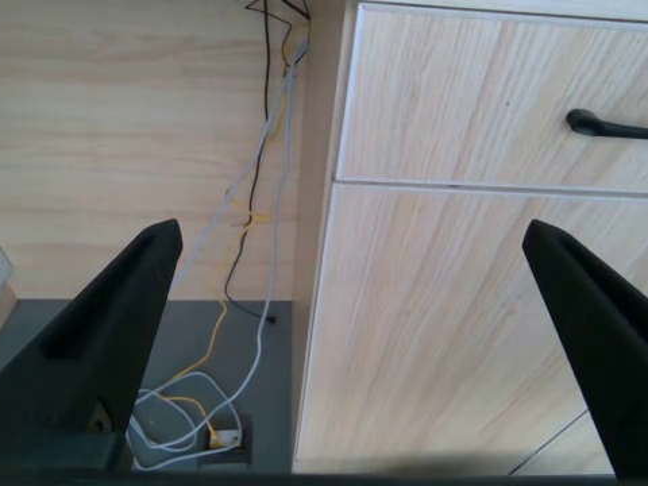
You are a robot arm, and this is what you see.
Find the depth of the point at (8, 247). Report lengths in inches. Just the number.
42.5
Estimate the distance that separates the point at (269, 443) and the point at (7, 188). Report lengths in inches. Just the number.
31.5
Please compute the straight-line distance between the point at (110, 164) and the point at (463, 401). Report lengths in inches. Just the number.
31.6
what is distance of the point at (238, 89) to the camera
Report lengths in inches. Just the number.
31.7
